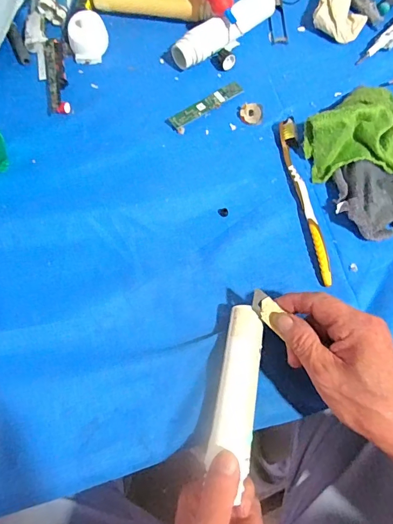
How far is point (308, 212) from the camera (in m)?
0.390
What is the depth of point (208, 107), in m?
0.438
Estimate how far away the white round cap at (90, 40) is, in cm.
46.7
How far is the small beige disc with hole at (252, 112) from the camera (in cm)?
43.7
